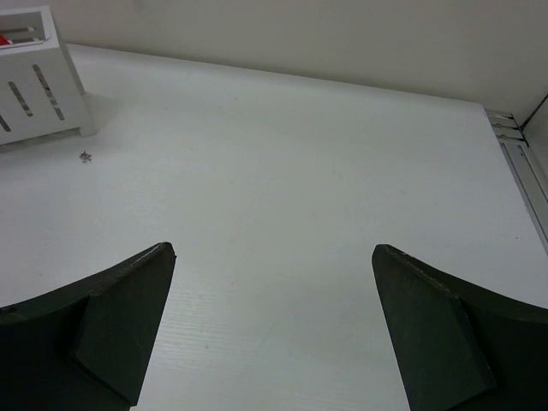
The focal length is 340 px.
<question>Is the white container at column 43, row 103 still farther away than 0.2 m along the line the tool tip is pointing? (Y/N)</question>
<answer>Y</answer>
<question>Need to know: does aligning with the white container require a leftward move of the jaws? (Y/N)</question>
<answer>Y</answer>
